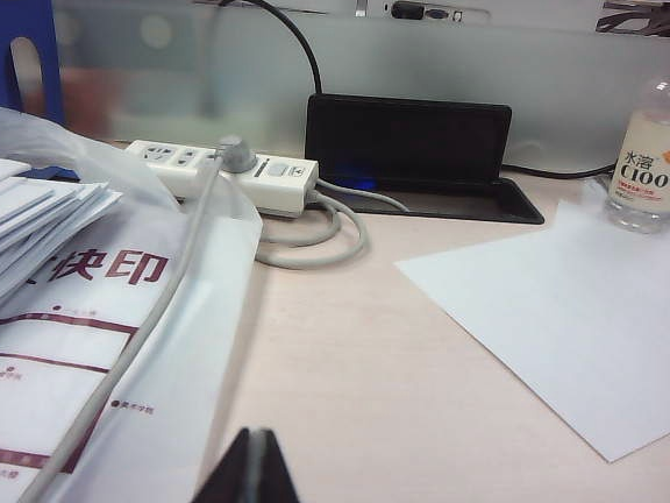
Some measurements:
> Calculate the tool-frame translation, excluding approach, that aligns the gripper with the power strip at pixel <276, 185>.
Left 2.2 cm / down 11.8 cm.
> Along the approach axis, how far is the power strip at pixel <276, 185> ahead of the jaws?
36.4 cm.
